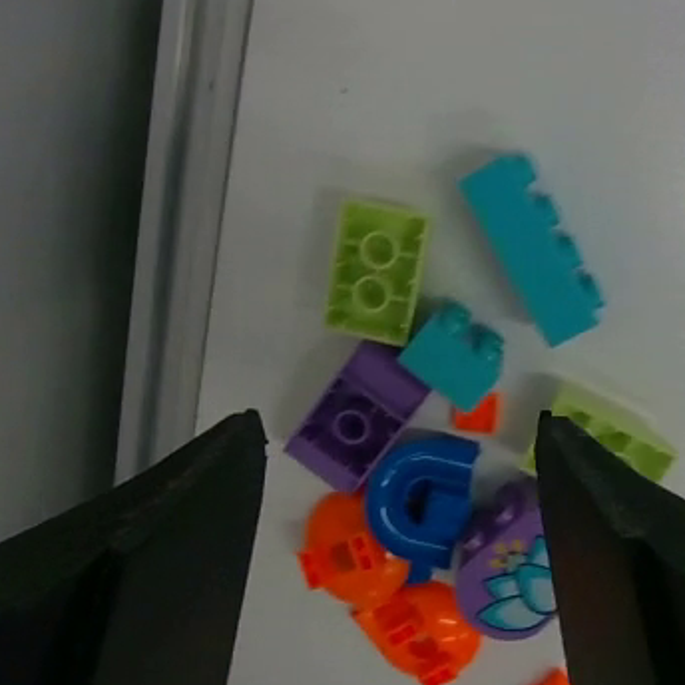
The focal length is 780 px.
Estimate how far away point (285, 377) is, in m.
0.311
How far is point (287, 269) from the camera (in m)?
0.300
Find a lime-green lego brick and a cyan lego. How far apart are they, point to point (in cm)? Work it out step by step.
Lime-green lego brick: at (381, 241), depth ≈ 27.3 cm
Cyan lego: at (518, 218), depth ≈ 25.1 cm
Difference across the image ≈ 4.6 cm
Depth difference = 27.3 − 25.1 = 2.2 cm
Total distance = √(difference across the image² + depth difference²) = √(4.6² + 2.2²) = 5.1 cm
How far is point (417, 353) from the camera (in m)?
0.268
